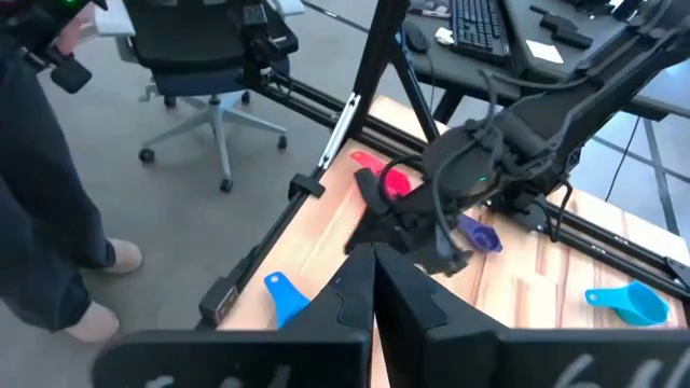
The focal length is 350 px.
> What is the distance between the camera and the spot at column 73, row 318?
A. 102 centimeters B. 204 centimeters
A
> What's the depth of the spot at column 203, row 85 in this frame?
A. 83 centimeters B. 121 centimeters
B
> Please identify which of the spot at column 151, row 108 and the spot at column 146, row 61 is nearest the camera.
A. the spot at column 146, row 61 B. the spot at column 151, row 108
A
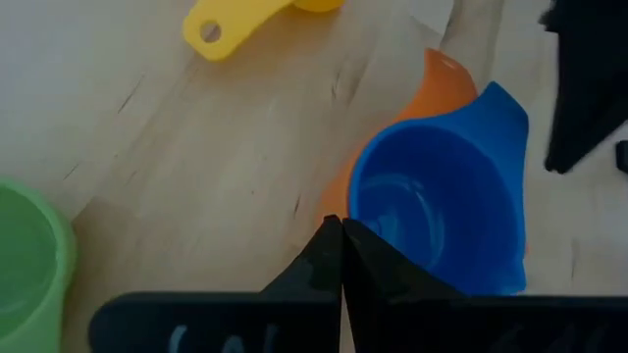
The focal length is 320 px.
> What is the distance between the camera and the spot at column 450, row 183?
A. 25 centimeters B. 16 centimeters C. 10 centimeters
B
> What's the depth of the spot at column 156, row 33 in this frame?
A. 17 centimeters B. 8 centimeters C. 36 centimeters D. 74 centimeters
A
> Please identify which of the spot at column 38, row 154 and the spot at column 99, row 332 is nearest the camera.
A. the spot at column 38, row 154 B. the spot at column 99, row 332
B
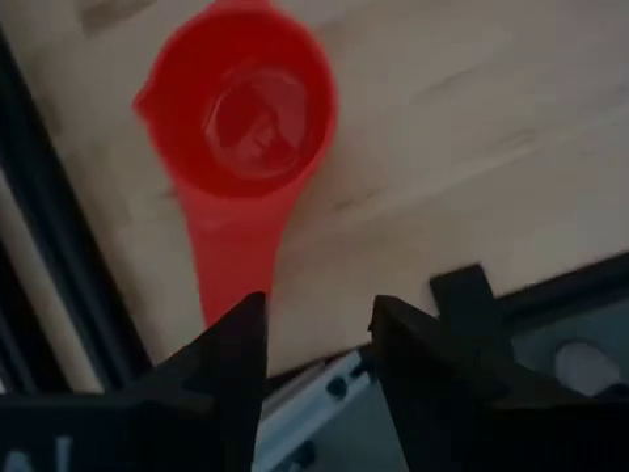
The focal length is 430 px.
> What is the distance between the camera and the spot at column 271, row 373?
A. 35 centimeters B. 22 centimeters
B
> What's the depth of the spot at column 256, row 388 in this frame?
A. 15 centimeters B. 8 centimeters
B
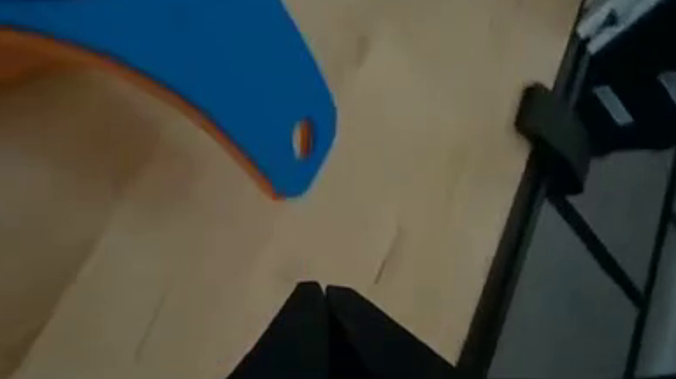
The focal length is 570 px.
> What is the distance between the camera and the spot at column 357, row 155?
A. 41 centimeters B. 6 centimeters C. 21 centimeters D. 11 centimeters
C
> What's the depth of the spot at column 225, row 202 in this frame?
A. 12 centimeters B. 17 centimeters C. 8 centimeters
B
